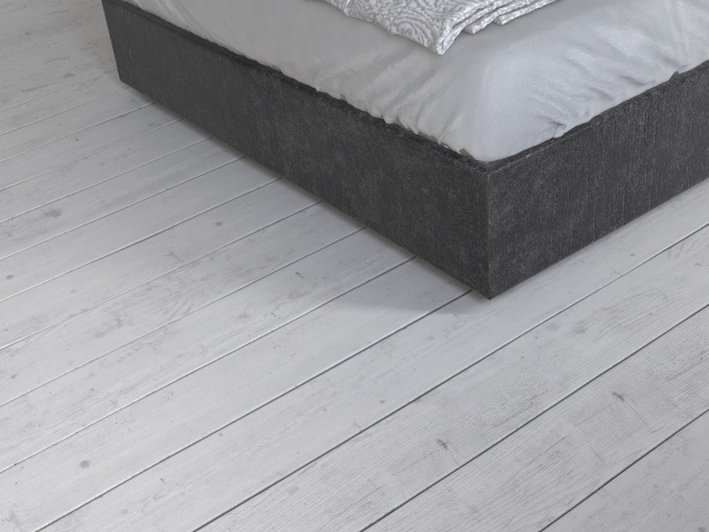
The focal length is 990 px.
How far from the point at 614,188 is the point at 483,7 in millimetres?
502

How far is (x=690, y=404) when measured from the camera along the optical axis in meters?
1.72

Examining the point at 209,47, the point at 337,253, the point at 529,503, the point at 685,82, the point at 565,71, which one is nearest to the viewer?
the point at 529,503

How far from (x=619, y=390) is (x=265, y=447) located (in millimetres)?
623

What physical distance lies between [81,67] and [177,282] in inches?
57.0

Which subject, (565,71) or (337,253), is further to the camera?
(337,253)

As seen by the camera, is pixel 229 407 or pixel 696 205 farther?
pixel 696 205

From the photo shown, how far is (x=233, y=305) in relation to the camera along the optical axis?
2071 mm

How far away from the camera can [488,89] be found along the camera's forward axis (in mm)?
1756

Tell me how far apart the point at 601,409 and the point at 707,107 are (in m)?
0.78

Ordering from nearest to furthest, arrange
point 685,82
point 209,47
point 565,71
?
point 565,71 < point 685,82 < point 209,47

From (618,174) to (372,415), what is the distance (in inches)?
28.6

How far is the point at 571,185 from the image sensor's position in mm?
1953

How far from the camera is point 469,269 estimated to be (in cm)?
196

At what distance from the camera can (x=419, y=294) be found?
205 cm

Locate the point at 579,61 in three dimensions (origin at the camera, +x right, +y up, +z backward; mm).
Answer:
(408, 372, -1826)

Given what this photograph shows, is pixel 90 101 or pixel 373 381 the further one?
pixel 90 101

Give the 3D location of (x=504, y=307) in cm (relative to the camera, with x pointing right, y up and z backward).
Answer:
(30, -8, -199)

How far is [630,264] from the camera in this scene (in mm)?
2073

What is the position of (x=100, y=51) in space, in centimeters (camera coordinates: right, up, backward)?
(-89, 76, -341)

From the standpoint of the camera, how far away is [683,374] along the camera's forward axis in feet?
5.85

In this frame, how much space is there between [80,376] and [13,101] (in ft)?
4.97

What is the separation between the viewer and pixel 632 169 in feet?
6.76
